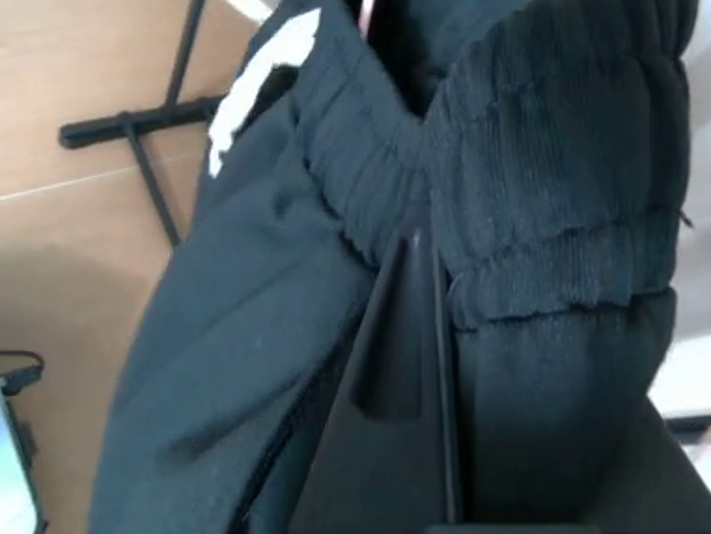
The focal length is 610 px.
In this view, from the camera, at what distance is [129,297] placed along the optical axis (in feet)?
3.92

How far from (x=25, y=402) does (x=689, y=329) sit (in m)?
1.05

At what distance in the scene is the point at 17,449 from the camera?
84.9cm

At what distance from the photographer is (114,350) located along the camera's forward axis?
45.70 inches

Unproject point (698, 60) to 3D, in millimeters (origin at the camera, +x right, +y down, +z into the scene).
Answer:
(365, -220, 594)

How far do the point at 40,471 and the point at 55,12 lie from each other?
910 mm

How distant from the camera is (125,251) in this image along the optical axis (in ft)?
4.00

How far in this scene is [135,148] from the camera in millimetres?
1263

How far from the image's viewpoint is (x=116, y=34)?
134.5cm

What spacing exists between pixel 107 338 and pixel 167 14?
75.2 centimetres

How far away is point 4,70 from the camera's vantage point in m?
1.24

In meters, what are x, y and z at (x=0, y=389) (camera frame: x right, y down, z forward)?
(-0.481, 0.166, 0.878)

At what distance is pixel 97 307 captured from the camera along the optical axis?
1.17m

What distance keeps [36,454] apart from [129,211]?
0.47 metres

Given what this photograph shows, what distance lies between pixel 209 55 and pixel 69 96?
31.5 centimetres

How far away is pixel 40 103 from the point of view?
4.075 feet

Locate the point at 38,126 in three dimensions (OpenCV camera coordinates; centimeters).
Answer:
(-61.1, -27.5, 123.0)

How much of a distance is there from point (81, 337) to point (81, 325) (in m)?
0.02
